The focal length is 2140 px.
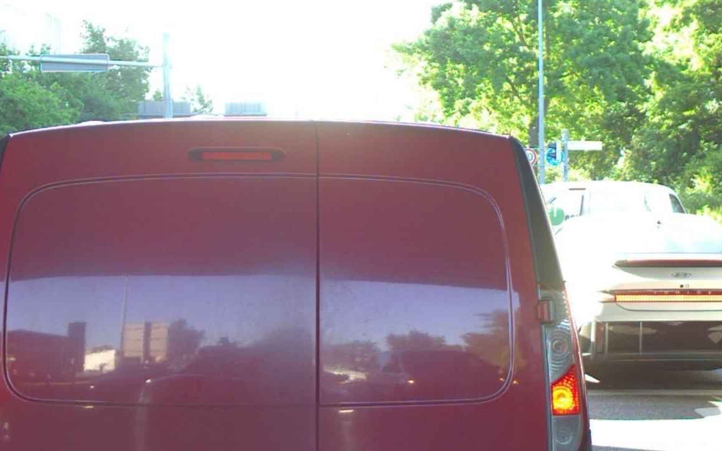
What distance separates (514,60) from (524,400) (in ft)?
227

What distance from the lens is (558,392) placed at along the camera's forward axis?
5102 millimetres

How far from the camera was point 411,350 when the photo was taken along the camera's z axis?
5078mm

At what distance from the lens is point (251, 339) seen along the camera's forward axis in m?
5.08

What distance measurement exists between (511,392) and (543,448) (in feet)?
0.53

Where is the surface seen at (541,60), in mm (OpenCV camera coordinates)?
(6163, -5583, 73049)

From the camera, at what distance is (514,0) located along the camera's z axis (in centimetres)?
7261

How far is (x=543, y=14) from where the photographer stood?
76.1 meters

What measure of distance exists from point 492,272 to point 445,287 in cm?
13

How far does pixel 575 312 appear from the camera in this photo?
5.17 meters

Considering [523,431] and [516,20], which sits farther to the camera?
[516,20]

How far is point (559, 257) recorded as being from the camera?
16.9 ft

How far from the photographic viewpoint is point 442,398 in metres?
5.11

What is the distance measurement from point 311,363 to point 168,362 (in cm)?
34

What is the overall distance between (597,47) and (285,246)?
66423 mm

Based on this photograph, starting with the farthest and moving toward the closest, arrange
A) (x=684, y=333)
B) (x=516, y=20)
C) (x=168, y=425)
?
(x=516, y=20) → (x=684, y=333) → (x=168, y=425)

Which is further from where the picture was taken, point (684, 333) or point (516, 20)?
point (516, 20)

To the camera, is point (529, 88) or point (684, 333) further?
point (529, 88)

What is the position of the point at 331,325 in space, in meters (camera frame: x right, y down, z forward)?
(-0.07, 0.24, 5.06)

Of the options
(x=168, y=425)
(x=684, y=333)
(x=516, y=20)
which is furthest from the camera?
(x=516, y=20)

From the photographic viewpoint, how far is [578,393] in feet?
17.1

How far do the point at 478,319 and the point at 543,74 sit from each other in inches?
2727

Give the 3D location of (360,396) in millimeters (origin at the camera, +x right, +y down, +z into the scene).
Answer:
(0, 403, 5064)
